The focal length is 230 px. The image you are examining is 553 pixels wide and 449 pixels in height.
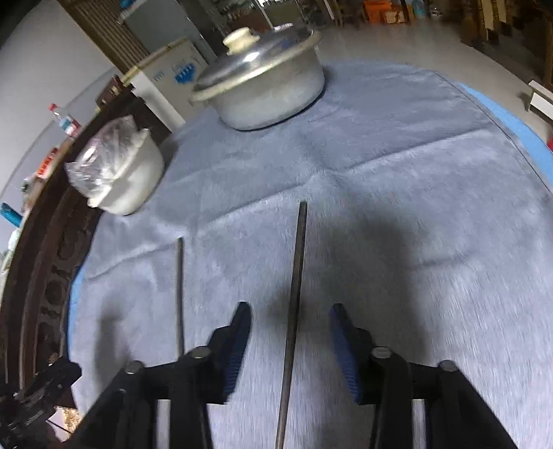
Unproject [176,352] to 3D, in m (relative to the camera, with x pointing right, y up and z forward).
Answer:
(-0.103, -0.124, 0.192)

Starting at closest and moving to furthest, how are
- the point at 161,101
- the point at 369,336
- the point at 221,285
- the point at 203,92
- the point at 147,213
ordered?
1. the point at 369,336
2. the point at 221,285
3. the point at 203,92
4. the point at 147,213
5. the point at 161,101

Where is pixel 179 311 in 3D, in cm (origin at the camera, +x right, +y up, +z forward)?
(-10.3, -8.8, 21.7)

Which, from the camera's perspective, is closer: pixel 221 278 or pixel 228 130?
pixel 221 278

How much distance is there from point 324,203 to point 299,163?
0.216 feet

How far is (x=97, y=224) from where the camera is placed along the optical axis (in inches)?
19.66

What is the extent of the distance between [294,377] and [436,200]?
179mm

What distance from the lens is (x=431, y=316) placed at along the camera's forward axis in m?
0.121

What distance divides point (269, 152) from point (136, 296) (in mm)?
259

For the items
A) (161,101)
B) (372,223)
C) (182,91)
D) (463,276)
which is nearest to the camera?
(463,276)

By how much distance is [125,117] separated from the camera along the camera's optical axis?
0.356 meters

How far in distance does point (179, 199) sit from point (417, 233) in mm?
305

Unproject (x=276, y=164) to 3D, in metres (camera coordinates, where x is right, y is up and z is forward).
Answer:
(-0.001, 0.070, 0.265)

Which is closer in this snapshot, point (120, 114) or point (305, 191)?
point (305, 191)

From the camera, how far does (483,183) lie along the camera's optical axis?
14.5 centimetres

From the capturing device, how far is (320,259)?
0.181m

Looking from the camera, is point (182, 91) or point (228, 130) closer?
point (228, 130)

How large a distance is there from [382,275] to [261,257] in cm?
10.4

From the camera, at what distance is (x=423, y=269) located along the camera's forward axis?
5.50 inches

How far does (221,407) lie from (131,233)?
0.325 meters

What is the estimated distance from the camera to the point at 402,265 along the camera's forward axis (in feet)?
0.488

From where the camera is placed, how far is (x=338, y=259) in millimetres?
173

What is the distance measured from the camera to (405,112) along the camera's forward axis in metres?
0.228
